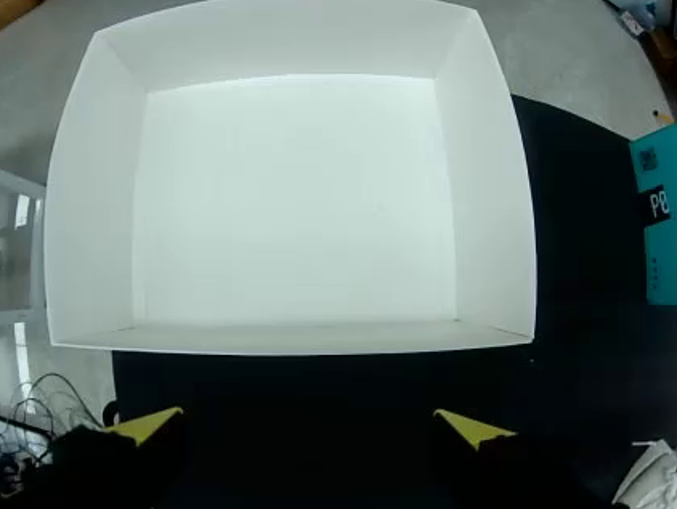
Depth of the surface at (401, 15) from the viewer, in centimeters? About 27.5 cm
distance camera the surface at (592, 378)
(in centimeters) About 37.0 cm
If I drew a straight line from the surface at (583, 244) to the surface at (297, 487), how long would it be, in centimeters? About 49.3 cm
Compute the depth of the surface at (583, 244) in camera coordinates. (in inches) About 15.3 in
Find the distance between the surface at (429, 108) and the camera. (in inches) About 14.9 in
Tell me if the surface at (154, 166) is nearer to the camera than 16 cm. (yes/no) No
